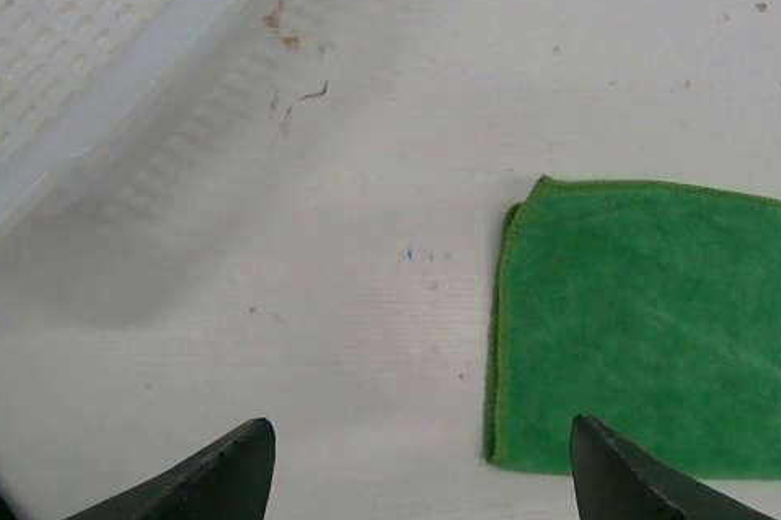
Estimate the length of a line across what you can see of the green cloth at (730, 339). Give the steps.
True size ≈ 14.8 cm
Endpoints: (727, 476), (735, 194)
Size in the image = sqrt((735 - 727)^2 + (476 - 194)^2) = 282 px
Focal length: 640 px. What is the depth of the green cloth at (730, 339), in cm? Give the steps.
Distance = focal length * true size / size in the image = 640 * 14.8 / 282 = 33.6 cm
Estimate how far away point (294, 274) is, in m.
0.295
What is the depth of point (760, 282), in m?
0.334
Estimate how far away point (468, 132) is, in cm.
31.7
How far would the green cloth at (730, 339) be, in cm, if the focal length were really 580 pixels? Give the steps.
Distance = focal length * true size / size in the image = 580 * 14.8 / 282 = 30.4 cm
